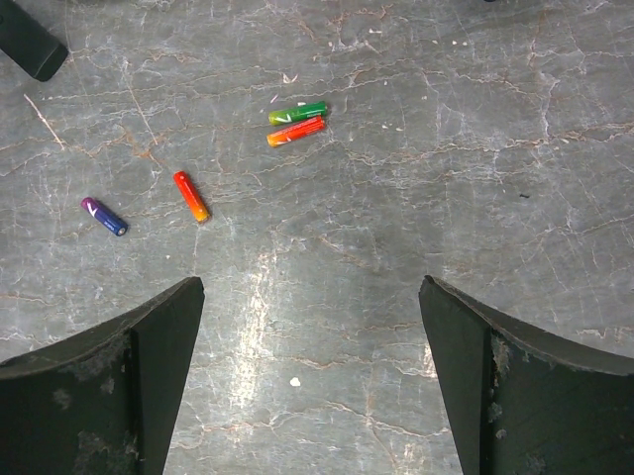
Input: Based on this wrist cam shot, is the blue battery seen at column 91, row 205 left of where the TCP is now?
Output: Yes.
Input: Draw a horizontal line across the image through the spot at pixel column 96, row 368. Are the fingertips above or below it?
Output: Above.
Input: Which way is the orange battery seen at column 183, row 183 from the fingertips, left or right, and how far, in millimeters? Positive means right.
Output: -96
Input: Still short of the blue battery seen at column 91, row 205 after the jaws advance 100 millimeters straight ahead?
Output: Yes.
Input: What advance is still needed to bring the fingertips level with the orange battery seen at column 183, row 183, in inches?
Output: 6
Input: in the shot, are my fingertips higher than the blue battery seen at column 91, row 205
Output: No.
